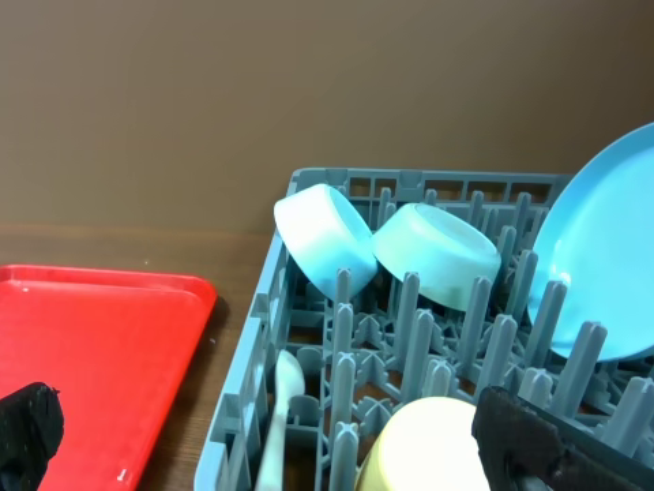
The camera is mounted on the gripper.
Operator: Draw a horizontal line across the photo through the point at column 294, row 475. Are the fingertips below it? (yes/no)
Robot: No.
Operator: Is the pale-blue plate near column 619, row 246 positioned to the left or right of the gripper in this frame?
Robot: Right.
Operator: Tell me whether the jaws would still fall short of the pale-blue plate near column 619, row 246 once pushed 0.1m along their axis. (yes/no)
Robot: Yes.
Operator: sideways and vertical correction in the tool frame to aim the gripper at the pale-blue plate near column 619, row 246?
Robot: Right 0.275m, down 0.072m.
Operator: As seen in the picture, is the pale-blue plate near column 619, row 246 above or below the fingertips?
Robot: Above.
